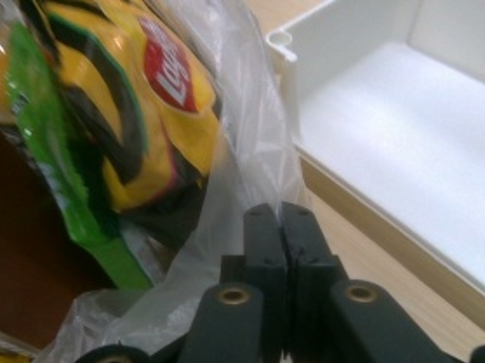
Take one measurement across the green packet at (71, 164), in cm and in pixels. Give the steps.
Physical span ≈ 12.5 cm
Edges: (10, 35), (129, 287)
Span in pixels = √((129 − 10)² + (287 − 35)²) = 279 px
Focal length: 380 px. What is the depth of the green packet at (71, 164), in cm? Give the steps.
Distance = focal length × physical span ÷ span in pixels = 380 × 12.5 ÷ 279 = 17.0 cm
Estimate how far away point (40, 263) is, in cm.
14.0
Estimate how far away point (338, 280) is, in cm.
7.8
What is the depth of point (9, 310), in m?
0.131
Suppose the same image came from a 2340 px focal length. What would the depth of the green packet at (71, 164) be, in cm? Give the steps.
Distance = focal length × physical span ÷ span in pixels = 2340 × 12.5 ÷ 279 = 104.8 cm
